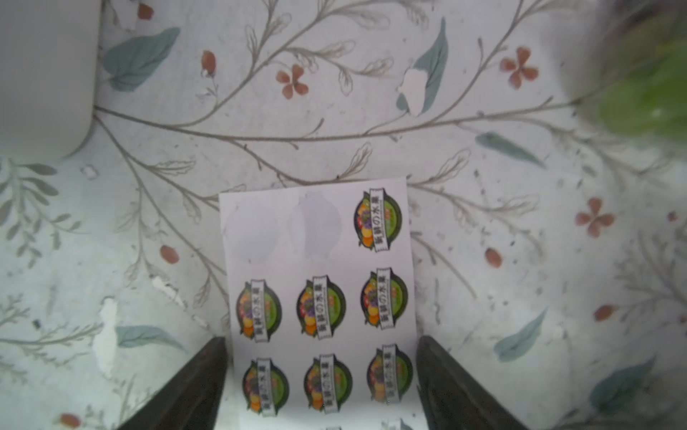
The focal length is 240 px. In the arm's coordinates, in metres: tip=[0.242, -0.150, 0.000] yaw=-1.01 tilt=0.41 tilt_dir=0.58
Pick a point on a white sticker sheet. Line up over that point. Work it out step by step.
White sticker sheet: pixel (316, 290)
Spot straight below the gripper: (327, 348)
Error right in the image: about -0.005 m
Error up in the image: about 0.023 m
Image right, in the arm's axes = (cos(yaw), sin(yaw)) = (cos(-1.01), sin(-1.01)) = (0.532, -0.847)
Image up, in the arm's axes = (-sin(yaw), cos(yaw)) = (0.847, 0.532)
Move = error right * image right + error up * image up = -0.005 * (0.532, -0.847) + 0.023 * (0.847, 0.532) = (0.017, 0.016) m
Target = tip + move = (0.242, -0.150) + (0.017, 0.016) = (0.259, -0.134) m
Distance to move = sqrt(0.017^2 + 0.016^2) = 0.023 m
Already lined up (within 0.02 m)? 0.023 >= 0.02, so no
